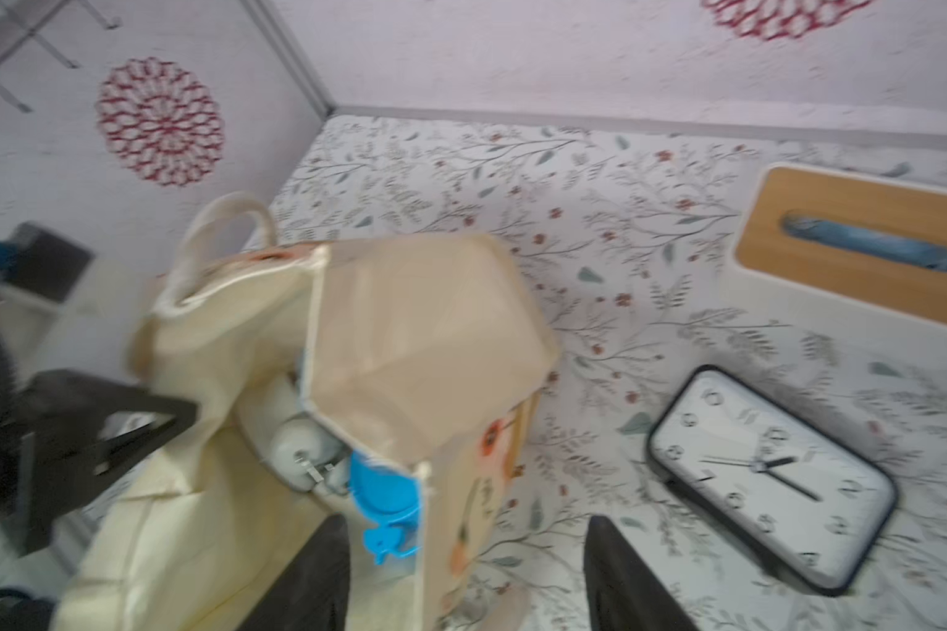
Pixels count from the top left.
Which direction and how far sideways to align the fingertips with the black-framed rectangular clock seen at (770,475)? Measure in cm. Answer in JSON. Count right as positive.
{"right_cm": 23.1}

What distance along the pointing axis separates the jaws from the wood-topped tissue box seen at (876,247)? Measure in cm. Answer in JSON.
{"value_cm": 26.6}

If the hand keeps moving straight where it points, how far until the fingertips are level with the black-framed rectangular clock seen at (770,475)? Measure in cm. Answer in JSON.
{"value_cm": 16.9}

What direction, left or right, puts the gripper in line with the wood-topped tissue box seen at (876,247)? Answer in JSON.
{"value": "right"}

